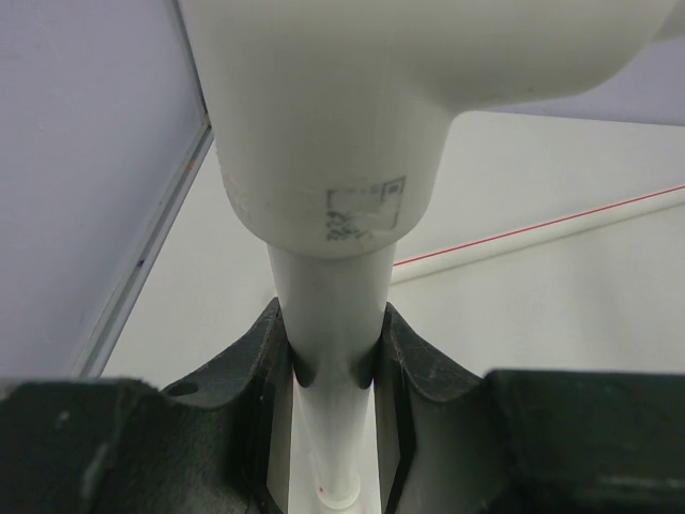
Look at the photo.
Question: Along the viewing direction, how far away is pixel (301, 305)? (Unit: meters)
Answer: Roughly 0.099 meters.

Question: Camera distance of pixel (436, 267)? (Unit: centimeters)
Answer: 46.6 centimeters.

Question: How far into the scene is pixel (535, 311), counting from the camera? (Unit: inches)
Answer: Close to 17.4 inches.

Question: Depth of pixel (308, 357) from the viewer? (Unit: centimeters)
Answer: Depth: 11.6 centimeters.

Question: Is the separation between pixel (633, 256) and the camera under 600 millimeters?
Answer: Yes.

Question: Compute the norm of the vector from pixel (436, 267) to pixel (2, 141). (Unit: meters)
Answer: My estimate is 0.414 meters.

